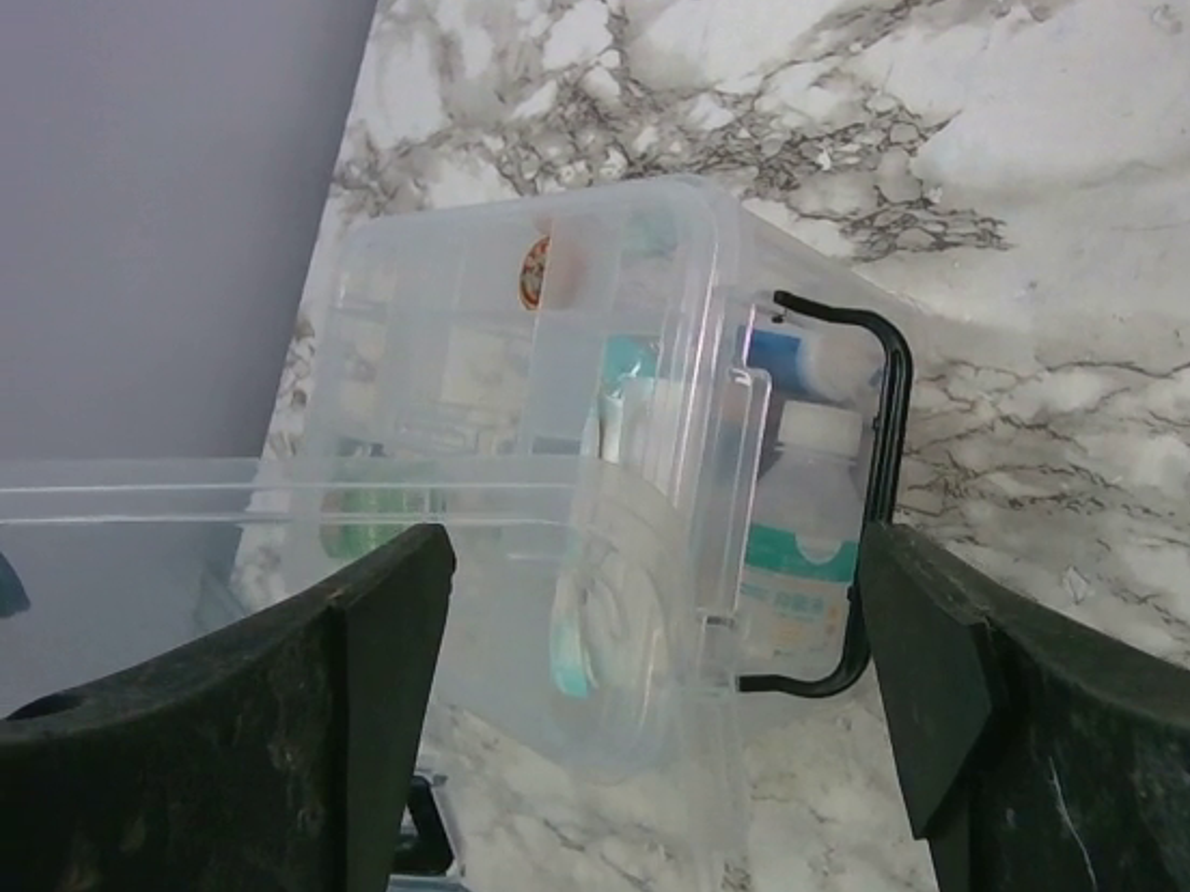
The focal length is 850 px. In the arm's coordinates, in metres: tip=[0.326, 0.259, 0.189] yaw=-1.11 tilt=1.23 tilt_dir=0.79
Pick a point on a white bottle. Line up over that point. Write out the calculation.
White bottle: pixel (807, 509)
Where the gripper would land: (1020, 573)
Gap right in the image ~ -0.056 m
Gap up in the image ~ 0.022 m
Image right, in the arm's axes = (cos(yaw), sin(yaw)) = (cos(-1.11), sin(-1.11)) = (0.445, -0.896)
Image up, in the arm's axes = (-sin(yaw), cos(yaw)) = (0.896, 0.445)
Move = gap right * image right + gap up * image up = -0.056 * (0.445, -0.896) + 0.022 * (0.896, 0.445) = (-0.005, 0.060) m
Goal = tip + move = (0.326, 0.259) + (-0.005, 0.060) = (0.321, 0.319) m
Length of the move = sqrt((-0.005)**2 + 0.060**2) = 0.060 m
Already lined up (within 0.02 m)? 0.060 >= 0.02, so no
